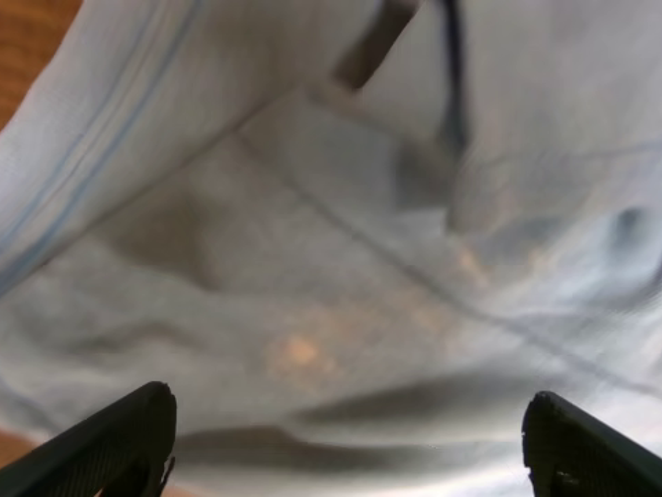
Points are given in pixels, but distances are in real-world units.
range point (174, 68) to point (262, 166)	3.0 cm
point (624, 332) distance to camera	12.5 cm
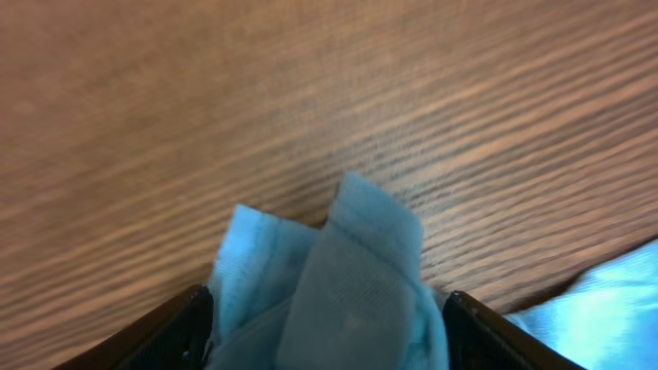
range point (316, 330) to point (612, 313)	9.0 cm
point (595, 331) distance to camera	10.0 cm
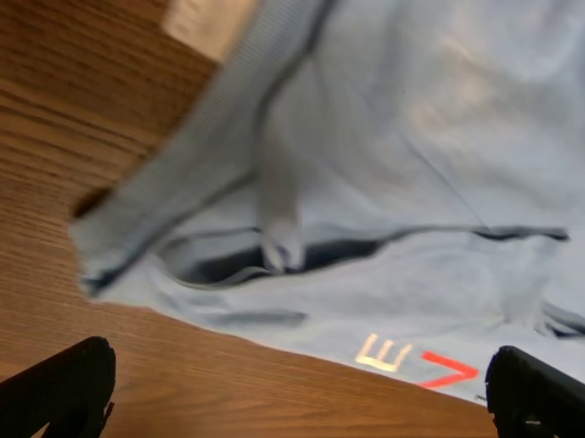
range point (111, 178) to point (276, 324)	11.4 cm
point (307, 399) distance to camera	27.7 cm
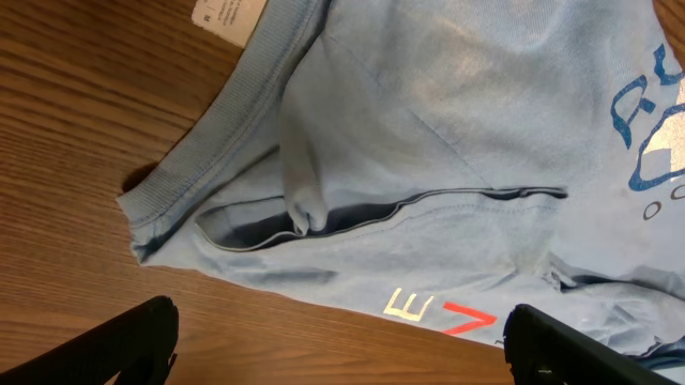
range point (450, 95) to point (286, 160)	8.4 cm
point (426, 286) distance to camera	22.7 cm
